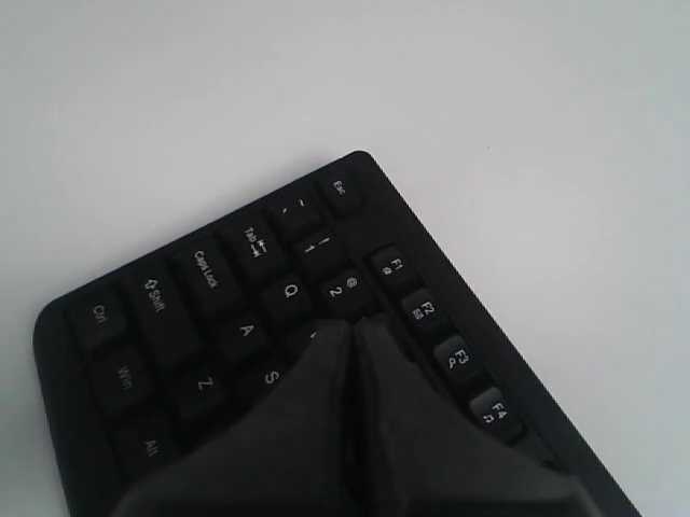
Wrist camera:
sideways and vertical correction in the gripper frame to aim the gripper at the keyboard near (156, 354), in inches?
Move 2.4 inches left and 0.9 inches down.
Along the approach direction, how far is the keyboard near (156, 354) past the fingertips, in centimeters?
4.9 centimeters.
